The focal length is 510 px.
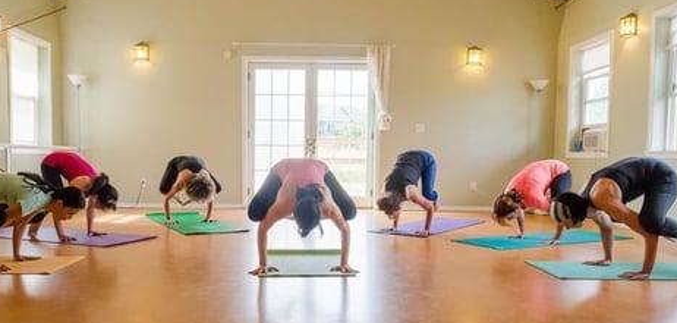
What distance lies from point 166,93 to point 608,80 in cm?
596

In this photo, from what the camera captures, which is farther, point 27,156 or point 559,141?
point 559,141

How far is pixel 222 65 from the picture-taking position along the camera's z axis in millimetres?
7467

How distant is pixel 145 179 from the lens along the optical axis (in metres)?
7.43

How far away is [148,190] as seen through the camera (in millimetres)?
7454

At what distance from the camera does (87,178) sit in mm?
4331

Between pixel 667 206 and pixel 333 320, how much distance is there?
2.44 metres

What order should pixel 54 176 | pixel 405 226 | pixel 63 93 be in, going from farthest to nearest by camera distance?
pixel 63 93
pixel 405 226
pixel 54 176

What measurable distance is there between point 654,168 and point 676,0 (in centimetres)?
272

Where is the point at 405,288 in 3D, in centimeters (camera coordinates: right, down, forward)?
(41, 78, 312)

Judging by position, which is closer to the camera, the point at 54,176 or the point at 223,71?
the point at 54,176

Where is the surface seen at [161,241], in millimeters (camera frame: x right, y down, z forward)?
(-1639, 741, 4591)

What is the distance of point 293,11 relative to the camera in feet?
24.4

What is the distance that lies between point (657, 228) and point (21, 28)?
7214 mm

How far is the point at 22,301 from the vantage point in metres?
2.62

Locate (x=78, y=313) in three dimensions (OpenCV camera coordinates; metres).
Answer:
(-1.31, 0.77, 2.47)

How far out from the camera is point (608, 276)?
11.4ft

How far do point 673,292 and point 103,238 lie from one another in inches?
174

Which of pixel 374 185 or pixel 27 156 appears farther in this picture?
pixel 374 185

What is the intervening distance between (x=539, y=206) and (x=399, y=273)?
191 cm

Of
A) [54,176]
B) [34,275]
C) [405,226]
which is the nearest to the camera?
[34,275]

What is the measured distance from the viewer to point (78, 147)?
729 cm

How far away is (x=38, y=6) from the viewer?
22.3 ft
